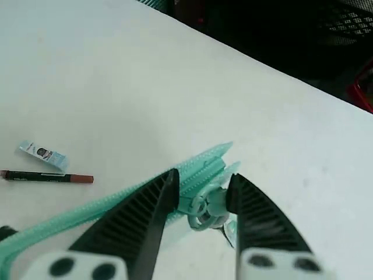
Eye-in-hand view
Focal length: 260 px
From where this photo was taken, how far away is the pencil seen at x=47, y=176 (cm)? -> 29.6 centimetres
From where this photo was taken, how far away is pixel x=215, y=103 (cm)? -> 34.9 centimetres
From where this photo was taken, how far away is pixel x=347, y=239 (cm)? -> 31.7 centimetres
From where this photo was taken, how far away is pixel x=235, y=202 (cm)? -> 12.4 centimetres
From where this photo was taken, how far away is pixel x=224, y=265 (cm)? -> 29.6 centimetres
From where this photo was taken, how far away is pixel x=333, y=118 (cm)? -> 35.8 centimetres
